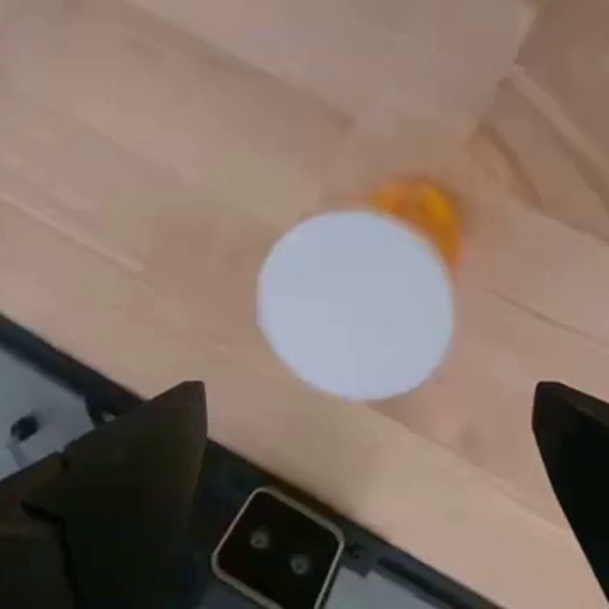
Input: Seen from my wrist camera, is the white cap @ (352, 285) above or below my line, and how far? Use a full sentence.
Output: In the tool frame, the up-or-down offset from the tool line to the white cap @ (352, 285) is 0.8 inches up.
